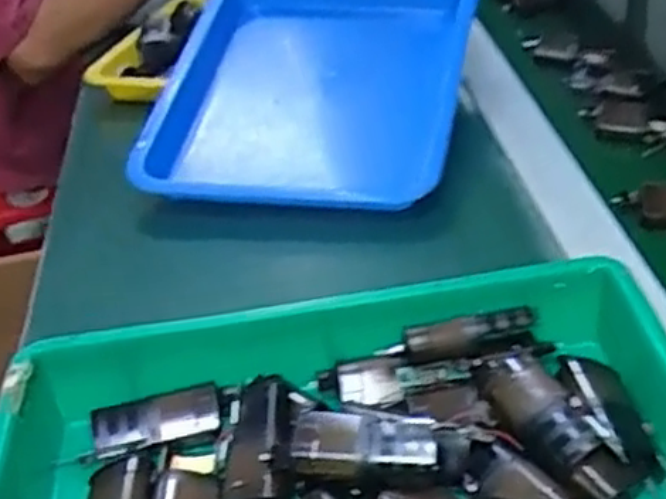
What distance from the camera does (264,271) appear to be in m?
0.757

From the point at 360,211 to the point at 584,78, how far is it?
0.990ft

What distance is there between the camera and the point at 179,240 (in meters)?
0.766

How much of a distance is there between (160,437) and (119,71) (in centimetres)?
54.6

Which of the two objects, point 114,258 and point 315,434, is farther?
point 114,258

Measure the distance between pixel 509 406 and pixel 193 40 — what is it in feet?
1.915

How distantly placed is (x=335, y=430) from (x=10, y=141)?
40.14 inches

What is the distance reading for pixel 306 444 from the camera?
19.45 inches

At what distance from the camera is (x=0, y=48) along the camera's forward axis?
3.983 ft

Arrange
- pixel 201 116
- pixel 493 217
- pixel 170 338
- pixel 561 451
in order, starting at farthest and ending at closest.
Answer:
pixel 201 116 > pixel 493 217 > pixel 170 338 > pixel 561 451

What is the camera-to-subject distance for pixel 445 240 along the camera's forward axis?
74.6cm

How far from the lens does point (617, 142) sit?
0.846m

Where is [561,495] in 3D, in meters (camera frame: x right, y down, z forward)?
(0.116, 0.124, 0.457)

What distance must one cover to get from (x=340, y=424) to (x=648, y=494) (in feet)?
0.551

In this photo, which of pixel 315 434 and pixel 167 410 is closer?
pixel 315 434

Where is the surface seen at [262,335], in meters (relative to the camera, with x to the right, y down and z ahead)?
(-0.043, 0.053, 0.571)

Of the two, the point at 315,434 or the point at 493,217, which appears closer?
the point at 315,434

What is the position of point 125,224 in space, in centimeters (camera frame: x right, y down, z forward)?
(-17.8, -2.1, 81.3)

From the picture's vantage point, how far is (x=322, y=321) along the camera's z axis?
567 millimetres

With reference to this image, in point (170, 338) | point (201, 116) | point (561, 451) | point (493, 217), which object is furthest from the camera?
point (201, 116)

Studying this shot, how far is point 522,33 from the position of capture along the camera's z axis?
1.077m

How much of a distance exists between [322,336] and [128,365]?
11.9cm

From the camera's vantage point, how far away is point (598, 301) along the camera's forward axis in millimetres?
566
